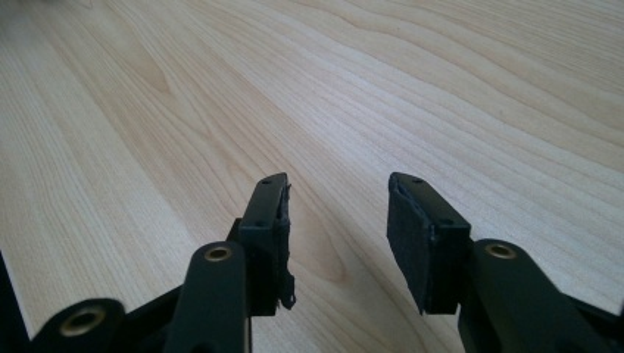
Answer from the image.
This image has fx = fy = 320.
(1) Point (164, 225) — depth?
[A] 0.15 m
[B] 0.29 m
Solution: A
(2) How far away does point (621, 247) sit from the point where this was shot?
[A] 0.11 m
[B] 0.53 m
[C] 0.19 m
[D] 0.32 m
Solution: A
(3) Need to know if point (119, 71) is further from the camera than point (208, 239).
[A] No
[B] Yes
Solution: B
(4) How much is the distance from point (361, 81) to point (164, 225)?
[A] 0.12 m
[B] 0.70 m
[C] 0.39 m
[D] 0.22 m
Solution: A
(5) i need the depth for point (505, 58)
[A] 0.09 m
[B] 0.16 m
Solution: B
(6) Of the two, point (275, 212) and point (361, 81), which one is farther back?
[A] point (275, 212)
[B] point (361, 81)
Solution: B
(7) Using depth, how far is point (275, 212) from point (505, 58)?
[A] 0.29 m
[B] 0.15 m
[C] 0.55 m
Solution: B
